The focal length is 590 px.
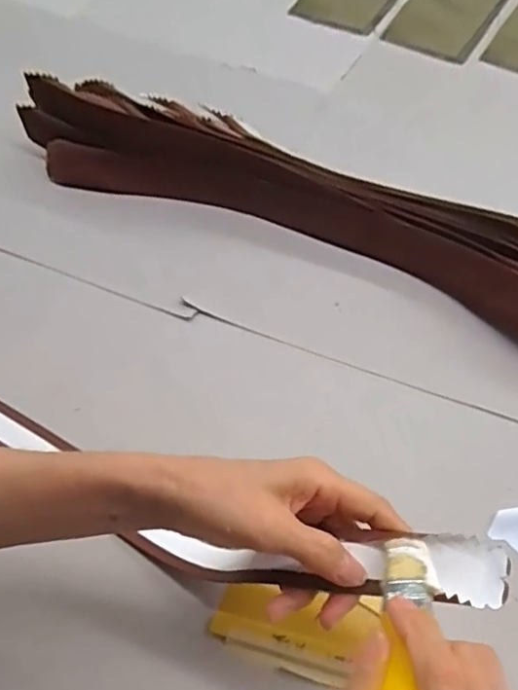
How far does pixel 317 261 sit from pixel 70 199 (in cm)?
26.7

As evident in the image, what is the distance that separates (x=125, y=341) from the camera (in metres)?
0.576

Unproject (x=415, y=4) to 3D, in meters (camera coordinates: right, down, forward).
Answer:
(0.213, -0.421, 0.851)

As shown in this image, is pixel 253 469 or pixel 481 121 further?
pixel 481 121

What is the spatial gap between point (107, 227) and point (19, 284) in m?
0.101

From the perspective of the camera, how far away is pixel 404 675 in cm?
20.3

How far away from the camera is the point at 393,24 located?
0.833m

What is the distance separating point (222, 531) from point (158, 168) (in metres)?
0.458

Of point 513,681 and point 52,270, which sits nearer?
point 513,681

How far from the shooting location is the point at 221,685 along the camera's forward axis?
0.354 meters

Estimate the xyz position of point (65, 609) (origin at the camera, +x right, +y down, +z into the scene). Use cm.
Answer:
(-13.0, 18.3, 39.7)

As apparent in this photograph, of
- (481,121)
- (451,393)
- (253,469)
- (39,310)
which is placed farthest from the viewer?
(481,121)

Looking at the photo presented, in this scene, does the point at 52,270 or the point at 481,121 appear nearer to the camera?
the point at 52,270

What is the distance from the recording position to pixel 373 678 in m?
0.209

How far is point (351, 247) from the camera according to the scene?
23.96 inches

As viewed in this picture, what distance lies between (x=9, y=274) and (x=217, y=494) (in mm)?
414

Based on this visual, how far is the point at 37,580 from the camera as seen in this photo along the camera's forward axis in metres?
0.412

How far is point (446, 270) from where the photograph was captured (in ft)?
1.788

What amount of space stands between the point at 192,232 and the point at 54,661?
415mm

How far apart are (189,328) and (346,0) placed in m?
0.549

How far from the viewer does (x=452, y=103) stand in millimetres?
776

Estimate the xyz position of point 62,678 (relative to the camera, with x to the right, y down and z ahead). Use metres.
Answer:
(-0.126, 0.217, 0.367)

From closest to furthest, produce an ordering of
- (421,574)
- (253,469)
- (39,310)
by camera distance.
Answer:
(421,574) → (253,469) → (39,310)
